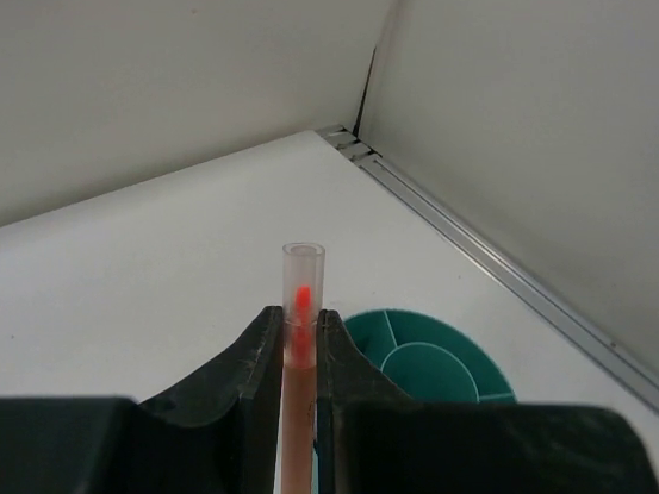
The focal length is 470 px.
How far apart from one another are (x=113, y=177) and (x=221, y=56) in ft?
0.55

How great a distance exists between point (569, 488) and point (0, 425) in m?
0.04

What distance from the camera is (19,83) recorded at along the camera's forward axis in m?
0.36

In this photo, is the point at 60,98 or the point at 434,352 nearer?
the point at 434,352

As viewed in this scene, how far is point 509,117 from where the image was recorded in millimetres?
564

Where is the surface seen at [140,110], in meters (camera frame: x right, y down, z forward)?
(-0.186, -0.134, 0.455)

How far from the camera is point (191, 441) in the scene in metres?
0.04

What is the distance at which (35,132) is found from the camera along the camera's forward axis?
0.40 meters

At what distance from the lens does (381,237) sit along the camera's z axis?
21.01 inches

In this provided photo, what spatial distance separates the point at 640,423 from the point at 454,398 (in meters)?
0.26

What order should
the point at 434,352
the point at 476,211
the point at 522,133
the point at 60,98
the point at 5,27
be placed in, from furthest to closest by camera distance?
the point at 476,211 → the point at 522,133 → the point at 60,98 → the point at 5,27 → the point at 434,352

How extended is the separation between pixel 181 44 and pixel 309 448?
0.41 m

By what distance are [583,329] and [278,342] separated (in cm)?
50.6

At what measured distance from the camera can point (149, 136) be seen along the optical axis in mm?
483

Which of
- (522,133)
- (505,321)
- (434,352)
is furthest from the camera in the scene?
(522,133)

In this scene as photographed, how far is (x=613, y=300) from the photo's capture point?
55.8 cm

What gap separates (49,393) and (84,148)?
0.758ft

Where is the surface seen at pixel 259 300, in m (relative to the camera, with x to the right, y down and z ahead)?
(-0.066, 0.050, 0.434)

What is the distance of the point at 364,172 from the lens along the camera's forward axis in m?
0.65

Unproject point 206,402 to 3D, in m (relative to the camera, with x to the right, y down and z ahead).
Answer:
(-0.020, 0.026, 0.074)

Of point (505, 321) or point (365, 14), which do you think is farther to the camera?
point (365, 14)

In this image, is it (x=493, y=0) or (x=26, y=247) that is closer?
(x=26, y=247)

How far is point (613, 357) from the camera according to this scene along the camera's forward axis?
0.50 m
